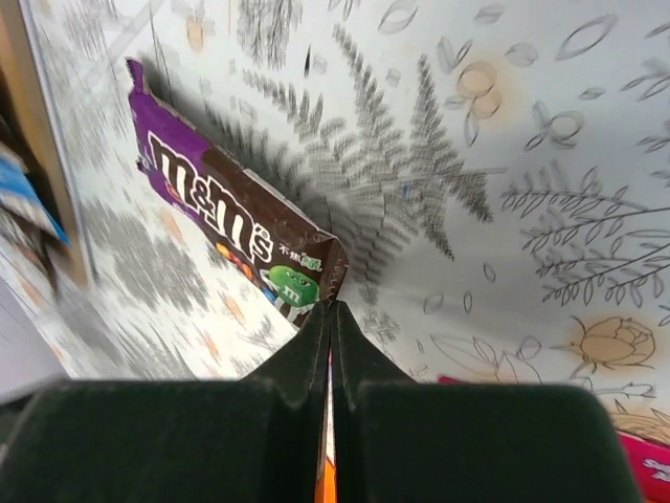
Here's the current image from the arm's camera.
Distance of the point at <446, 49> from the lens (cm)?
Maybe 10.5 cm.
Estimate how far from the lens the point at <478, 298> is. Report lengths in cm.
Estimated at 13.7 cm.
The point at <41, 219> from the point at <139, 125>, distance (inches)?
The distance is about 7.2 in.
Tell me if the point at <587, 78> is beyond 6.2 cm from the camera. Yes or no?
yes
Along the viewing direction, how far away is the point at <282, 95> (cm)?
It's roughly 14.2 cm from the lens.
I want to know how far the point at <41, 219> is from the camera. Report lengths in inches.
The camera is 11.6 in from the point at <41, 219>.
